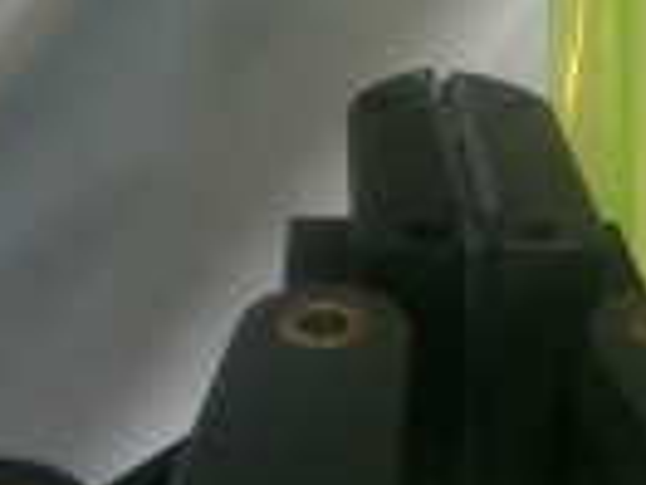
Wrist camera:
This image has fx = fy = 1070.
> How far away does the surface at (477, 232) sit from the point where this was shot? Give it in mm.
86 millimetres.
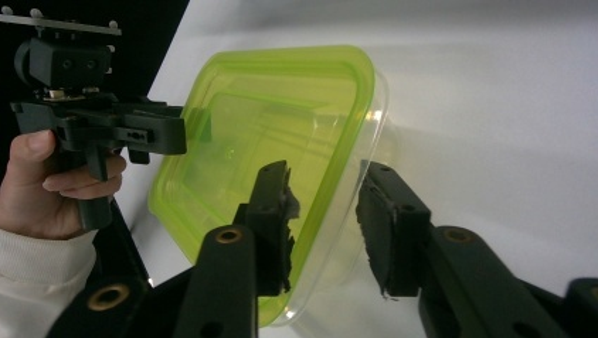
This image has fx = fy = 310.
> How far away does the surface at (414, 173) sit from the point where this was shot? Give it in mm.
136 millimetres.
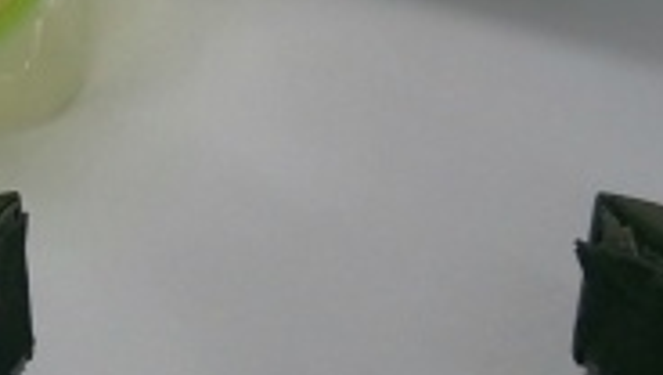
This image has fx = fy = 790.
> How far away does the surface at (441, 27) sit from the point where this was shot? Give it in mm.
223 millimetres.
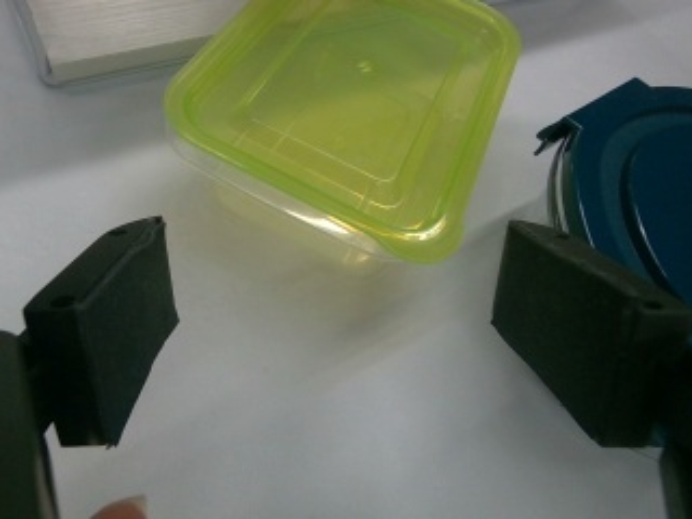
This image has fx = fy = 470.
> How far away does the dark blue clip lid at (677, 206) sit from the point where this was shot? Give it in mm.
170 millimetres.
